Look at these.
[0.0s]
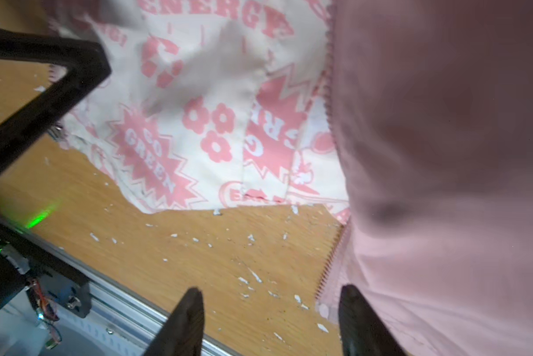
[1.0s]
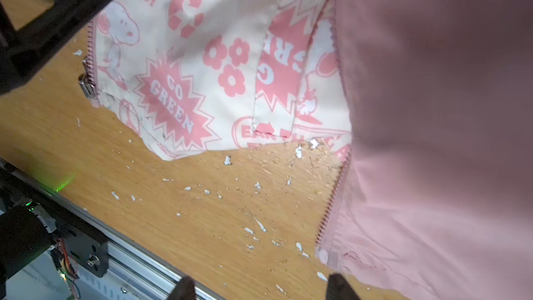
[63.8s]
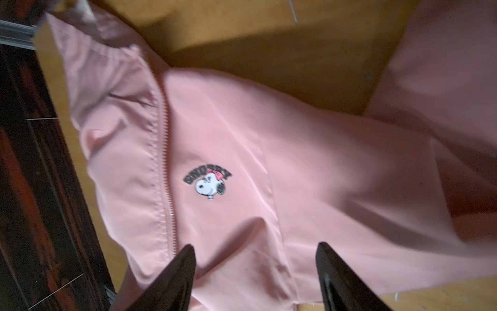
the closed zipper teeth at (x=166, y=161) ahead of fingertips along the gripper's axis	109 millimeters.
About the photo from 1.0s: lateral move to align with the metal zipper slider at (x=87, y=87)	Left 137 millimeters.
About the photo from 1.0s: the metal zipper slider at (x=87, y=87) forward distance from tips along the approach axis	158 millimeters.
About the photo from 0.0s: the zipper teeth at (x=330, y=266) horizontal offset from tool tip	Right 41 millimeters.
